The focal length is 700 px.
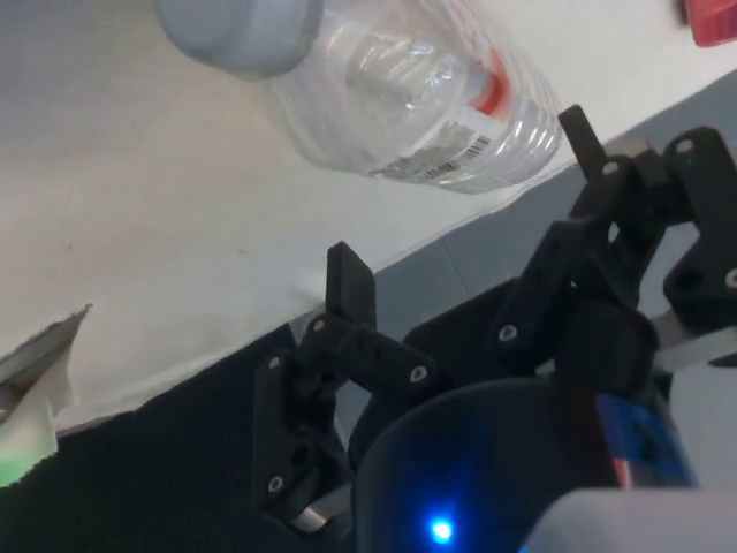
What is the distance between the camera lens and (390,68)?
0.191m

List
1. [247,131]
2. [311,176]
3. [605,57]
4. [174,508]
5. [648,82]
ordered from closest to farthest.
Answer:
[247,131]
[311,176]
[605,57]
[648,82]
[174,508]

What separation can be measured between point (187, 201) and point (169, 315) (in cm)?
23.3

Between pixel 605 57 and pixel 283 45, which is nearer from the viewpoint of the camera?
pixel 283 45

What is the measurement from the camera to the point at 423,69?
0.646ft

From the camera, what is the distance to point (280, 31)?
0.160 m

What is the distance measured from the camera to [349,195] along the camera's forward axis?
1.544ft

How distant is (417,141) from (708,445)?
1.132 m

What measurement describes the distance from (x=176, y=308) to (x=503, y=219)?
76.8 centimetres

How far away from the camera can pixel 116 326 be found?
0.526 metres

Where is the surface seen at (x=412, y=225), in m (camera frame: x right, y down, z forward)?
(0.040, -0.060, 0.661)

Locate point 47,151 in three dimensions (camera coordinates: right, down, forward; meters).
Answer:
(-0.114, -0.049, 0.250)

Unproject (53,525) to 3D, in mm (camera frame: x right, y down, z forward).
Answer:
(-431, 321, 958)

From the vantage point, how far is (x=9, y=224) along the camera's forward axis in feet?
0.951

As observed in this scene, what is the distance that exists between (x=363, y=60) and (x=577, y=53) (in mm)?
260

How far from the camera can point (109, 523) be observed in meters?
1.024

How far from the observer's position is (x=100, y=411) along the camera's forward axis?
0.893m

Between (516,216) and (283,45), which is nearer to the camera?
(283,45)

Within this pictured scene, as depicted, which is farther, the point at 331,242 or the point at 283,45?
the point at 331,242

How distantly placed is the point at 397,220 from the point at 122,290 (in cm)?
25.2

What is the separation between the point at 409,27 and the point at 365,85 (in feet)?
0.063

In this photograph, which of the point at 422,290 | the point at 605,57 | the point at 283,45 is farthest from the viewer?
the point at 422,290

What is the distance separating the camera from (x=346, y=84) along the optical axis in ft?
0.623
